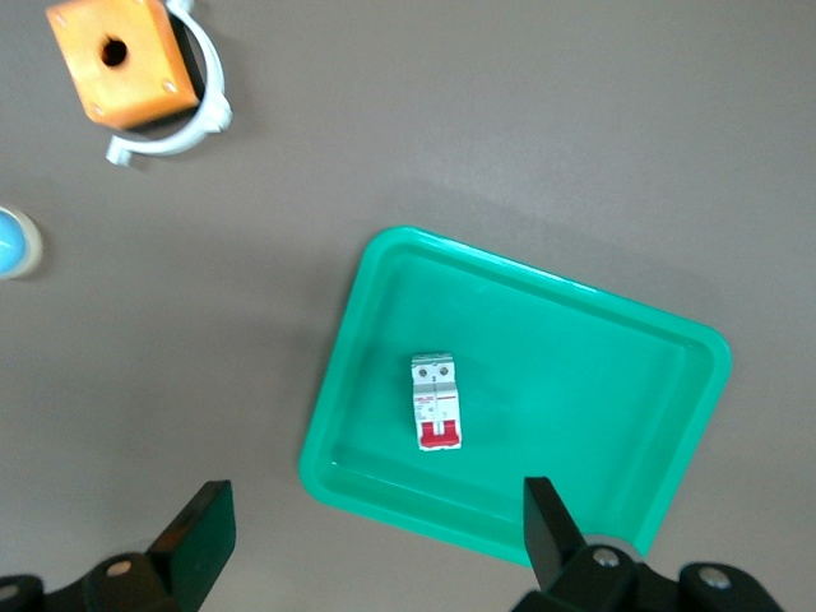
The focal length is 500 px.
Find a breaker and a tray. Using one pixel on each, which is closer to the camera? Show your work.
Breaker: at (436, 403), depth ≈ 38.8 cm
Tray: at (334, 384), depth ≈ 42.8 cm
Comparison: 38.8 < 42.8
Closer: breaker
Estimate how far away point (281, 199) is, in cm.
43.0
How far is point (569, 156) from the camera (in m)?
0.42
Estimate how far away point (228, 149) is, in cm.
42.3
